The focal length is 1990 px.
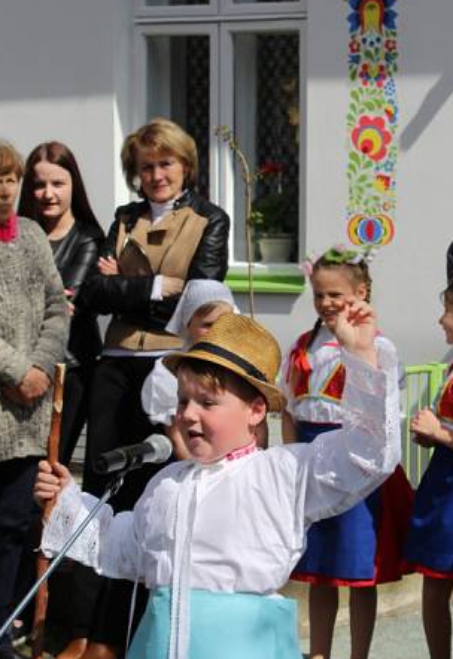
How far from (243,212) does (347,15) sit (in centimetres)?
149

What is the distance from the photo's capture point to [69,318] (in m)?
7.82

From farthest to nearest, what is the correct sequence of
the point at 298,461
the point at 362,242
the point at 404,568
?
the point at 362,242 > the point at 404,568 > the point at 298,461

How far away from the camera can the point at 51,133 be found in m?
12.2

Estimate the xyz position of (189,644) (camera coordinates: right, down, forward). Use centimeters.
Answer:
(-8, 72, 455)

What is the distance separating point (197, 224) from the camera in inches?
315

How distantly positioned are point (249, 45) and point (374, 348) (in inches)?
303

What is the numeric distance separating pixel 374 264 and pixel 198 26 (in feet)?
6.49

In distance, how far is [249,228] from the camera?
11.8m

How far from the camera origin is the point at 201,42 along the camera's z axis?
12184 mm

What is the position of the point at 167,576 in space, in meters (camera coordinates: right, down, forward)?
(-0.14, 0.58, 4.64)

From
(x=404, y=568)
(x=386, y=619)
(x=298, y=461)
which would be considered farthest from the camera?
(x=386, y=619)

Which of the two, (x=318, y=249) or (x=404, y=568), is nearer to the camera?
(x=404, y=568)

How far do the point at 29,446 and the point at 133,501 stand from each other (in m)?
0.53

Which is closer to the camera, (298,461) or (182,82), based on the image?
(298,461)

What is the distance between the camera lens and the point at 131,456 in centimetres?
435

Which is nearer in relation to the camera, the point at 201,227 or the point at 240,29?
the point at 201,227

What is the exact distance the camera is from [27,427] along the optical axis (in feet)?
25.1

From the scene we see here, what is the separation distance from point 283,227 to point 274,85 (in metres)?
0.86

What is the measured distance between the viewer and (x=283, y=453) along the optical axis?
4677 millimetres

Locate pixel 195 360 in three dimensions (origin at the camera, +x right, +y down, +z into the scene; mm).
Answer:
(-71, 71, 4617)

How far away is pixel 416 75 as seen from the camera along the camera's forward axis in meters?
11.0

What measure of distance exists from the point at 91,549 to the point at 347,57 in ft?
22.0
